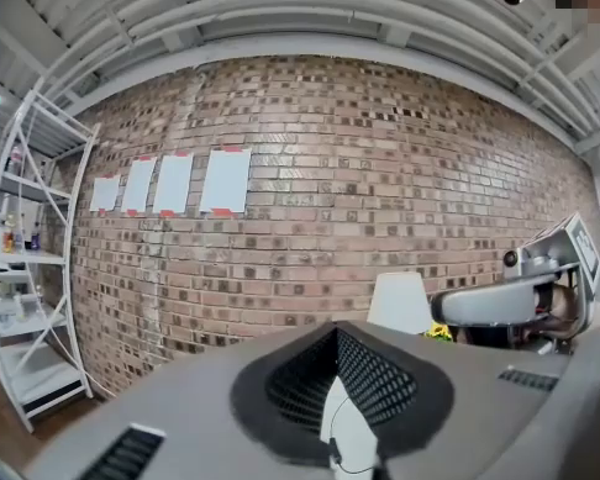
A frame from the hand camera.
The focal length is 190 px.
Q: how far apart pixel (175, 180) and pixel (243, 283)
(a) 11 inches
(b) 6 inches
(c) 23 inches
A: c
Q: What distance is pixel (282, 285) from the camera at?
(a) 29 inches
(b) 79 inches
(c) 48 inches
(d) 132 inches
A: a
Q: I'm wondering how far pixel (282, 285) is from pixel (346, 101).
(a) 75 inches
(b) 310 inches
(c) 152 inches
(d) 37 inches
A: d
Q: What distance separates pixel (346, 101) from the camera?
(a) 43 inches
(b) 31 inches
(c) 61 inches
A: b
Q: Looking at this photo, what's the depth of pixel (175, 180)?
(a) 32 inches
(b) 55 inches
A: a
Q: Any idea how far pixel (317, 212) is from pixel (330, 249)?
(a) 3 inches
(b) 1 inch
(c) 6 inches
A: c
